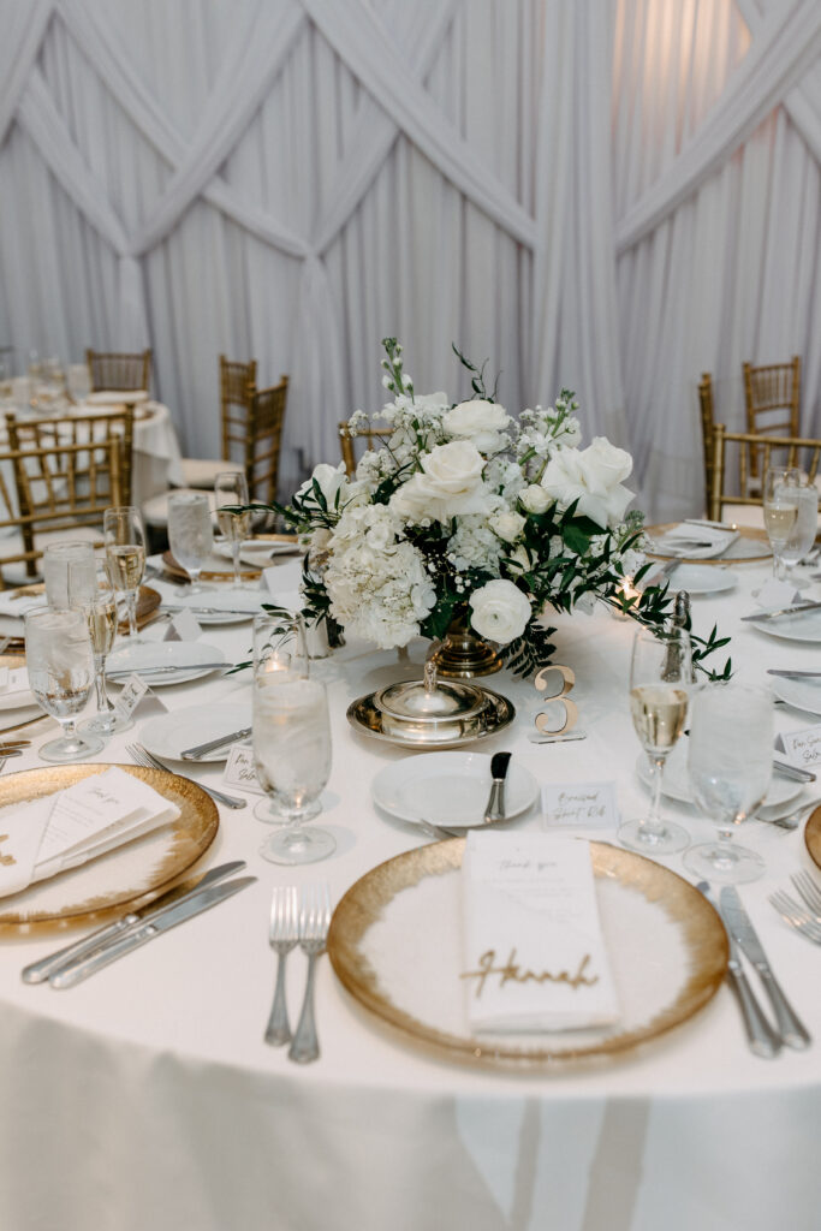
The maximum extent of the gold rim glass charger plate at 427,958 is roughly 1.1 ft.
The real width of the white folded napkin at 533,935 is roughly 0.4 ft.
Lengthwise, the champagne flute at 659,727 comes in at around 0.7 ft.
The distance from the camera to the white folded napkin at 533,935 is 4.2 ft.
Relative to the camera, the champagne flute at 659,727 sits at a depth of 4.7 ft.
